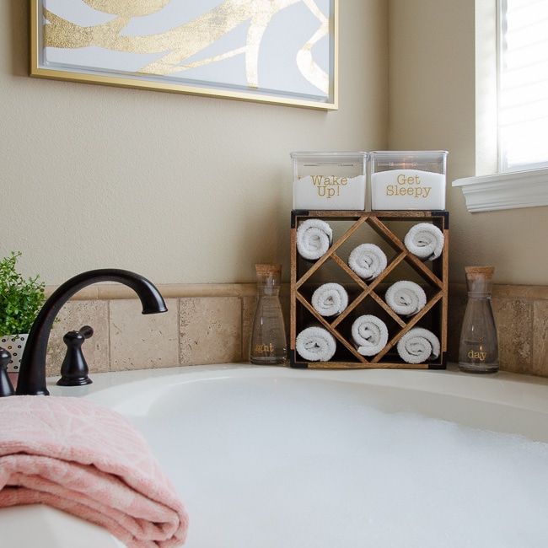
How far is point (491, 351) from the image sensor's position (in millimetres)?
1532

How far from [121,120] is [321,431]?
3.15 feet

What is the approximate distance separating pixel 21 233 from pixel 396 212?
0.96 metres

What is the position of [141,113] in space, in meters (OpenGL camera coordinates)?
(-0.36, 0.44, -1.65)

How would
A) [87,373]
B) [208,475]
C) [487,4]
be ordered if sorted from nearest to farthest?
[208,475] → [87,373] → [487,4]

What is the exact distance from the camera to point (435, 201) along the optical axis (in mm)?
1613

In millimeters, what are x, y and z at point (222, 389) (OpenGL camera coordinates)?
(-127, -288, -1506)

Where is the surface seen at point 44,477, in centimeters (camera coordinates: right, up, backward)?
(-22, -19, -57)

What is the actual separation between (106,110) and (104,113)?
1 cm

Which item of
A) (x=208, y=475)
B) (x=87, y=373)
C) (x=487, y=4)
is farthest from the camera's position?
(x=487, y=4)

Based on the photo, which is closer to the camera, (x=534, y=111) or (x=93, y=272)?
(x=93, y=272)

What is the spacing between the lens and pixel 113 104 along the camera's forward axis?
5.30 feet

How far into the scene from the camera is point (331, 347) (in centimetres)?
161

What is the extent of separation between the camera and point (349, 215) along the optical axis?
162cm

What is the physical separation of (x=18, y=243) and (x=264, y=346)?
69 centimetres

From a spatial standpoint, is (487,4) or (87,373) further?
(487,4)

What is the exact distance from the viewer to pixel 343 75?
194 centimetres

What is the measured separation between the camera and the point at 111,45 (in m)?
1.58

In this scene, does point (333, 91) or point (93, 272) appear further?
point (333, 91)

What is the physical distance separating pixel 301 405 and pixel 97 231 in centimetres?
69

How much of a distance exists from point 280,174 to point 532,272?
0.76 meters

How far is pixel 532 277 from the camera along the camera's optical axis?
1504 millimetres

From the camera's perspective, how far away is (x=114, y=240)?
5.29 ft
